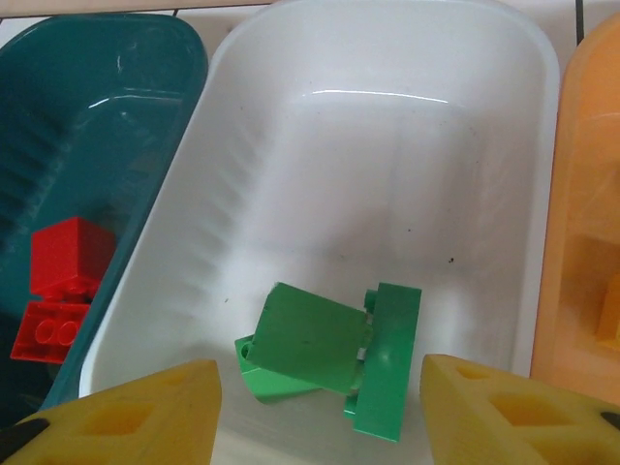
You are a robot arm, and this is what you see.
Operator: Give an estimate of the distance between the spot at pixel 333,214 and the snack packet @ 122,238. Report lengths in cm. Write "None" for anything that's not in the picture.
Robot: None
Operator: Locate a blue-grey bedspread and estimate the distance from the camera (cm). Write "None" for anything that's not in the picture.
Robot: None
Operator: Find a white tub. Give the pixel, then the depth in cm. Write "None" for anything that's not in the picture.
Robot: 387,145, 23.1cm
